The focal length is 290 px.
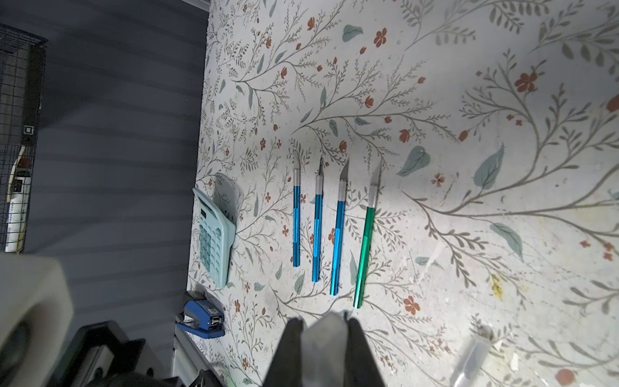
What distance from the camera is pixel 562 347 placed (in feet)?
0.562

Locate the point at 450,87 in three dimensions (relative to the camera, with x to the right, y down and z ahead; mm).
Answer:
(114, -80, 223)

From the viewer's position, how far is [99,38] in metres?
0.585

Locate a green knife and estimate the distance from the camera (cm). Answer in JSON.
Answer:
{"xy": [366, 238], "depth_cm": 28.0}

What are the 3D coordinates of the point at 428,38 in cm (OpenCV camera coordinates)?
(10.3, -12.6, 23.8)

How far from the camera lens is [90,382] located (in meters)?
0.122

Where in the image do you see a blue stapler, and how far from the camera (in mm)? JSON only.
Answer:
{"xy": [200, 315], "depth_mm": 544}

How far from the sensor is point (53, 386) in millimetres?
120

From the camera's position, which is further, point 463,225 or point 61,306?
point 463,225

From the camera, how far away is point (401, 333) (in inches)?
10.12

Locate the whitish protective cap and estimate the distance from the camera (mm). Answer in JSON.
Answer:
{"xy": [323, 363], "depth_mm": 83}

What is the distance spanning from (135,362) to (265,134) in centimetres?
33.9

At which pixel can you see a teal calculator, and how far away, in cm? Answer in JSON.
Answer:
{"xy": [215, 238], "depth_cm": 51.2}

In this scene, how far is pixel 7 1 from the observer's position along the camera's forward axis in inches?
20.00

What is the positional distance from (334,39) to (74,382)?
1.102 feet

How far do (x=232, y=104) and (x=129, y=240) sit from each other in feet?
1.188

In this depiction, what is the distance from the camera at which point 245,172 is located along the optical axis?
489 mm

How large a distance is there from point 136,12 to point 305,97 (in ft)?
1.639

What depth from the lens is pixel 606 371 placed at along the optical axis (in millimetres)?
157

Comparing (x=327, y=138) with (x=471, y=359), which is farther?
(x=327, y=138)

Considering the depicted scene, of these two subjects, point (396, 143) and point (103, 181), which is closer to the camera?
point (396, 143)
